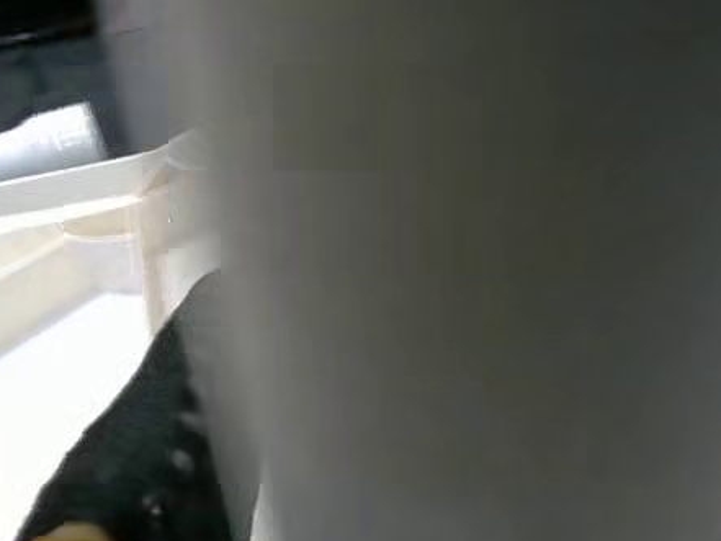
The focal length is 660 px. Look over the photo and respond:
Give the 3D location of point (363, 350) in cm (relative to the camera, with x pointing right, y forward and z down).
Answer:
(0.0, 6.2, 0.7)

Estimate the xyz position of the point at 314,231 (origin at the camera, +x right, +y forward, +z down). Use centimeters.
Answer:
(-0.4, 5.8, -0.3)

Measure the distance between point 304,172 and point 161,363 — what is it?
3.2 centimetres

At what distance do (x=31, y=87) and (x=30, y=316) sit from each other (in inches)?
12.43

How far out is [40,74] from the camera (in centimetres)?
55.4

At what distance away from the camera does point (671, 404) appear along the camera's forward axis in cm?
6.2

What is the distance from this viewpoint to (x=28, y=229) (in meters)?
0.326

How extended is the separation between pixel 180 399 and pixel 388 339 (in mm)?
24

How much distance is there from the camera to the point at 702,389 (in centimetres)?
6.1

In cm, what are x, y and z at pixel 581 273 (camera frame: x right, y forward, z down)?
(1.9, 5.5, 0.0)

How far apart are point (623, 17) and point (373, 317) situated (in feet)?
0.104

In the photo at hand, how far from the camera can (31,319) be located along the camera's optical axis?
29.0 centimetres

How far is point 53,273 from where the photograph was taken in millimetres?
297

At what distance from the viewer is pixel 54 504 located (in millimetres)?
62

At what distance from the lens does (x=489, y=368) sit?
0.201 feet

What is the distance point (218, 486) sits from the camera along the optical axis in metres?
0.069

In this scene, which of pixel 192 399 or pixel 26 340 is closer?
pixel 192 399

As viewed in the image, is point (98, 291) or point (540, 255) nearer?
point (540, 255)

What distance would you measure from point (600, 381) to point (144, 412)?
1.76 inches
